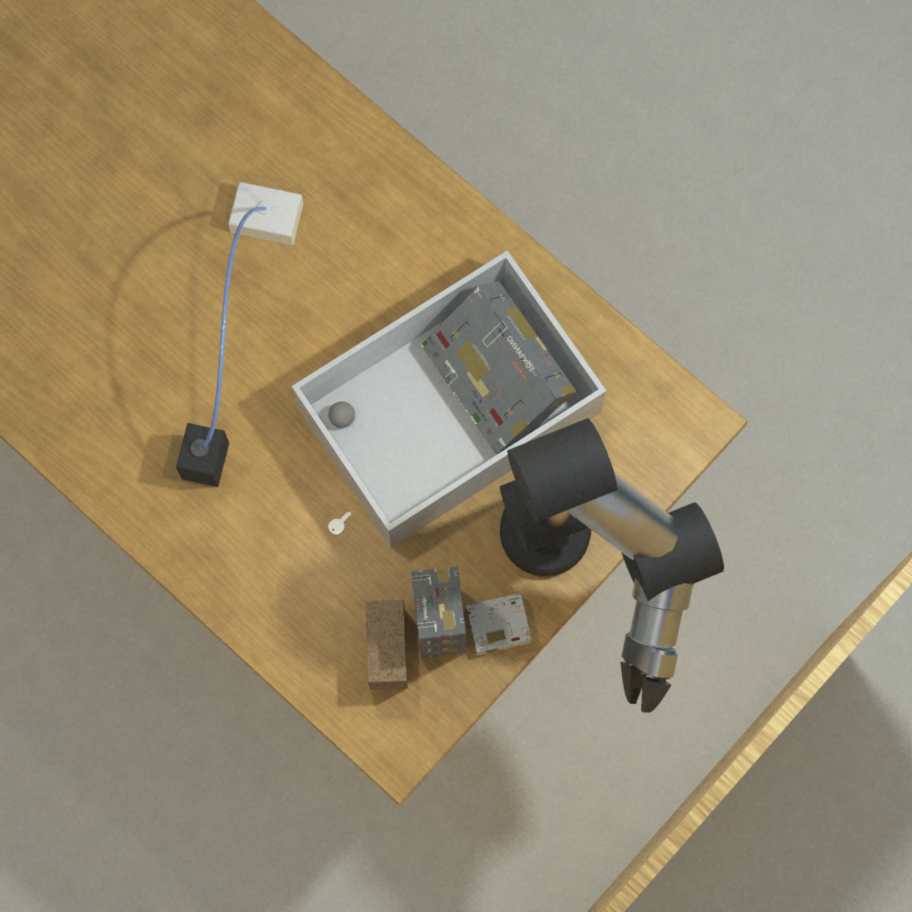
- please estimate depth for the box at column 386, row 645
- The camera is 318 cm from the box at column 386, row 645.
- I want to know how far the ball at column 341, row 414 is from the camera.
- About 330 cm.
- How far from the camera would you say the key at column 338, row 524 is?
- Roughly 330 cm from the viewpoint.
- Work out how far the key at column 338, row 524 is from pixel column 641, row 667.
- roughly 55 cm
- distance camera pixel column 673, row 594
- The depth is 297 cm.
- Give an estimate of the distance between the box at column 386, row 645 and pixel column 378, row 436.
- Roughly 34 cm.
